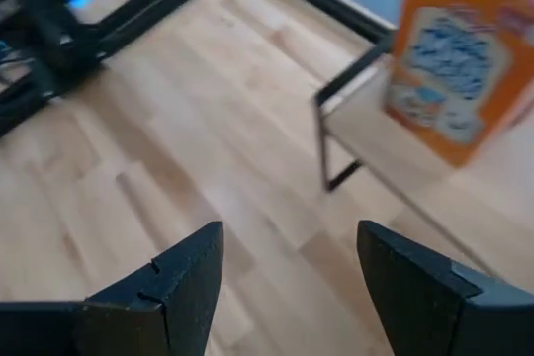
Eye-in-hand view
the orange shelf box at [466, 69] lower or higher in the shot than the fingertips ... higher
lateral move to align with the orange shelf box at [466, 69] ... 9.0 centimeters to the right
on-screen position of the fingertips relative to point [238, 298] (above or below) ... above
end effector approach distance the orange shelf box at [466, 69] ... 7.2 centimeters
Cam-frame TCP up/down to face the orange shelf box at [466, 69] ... up
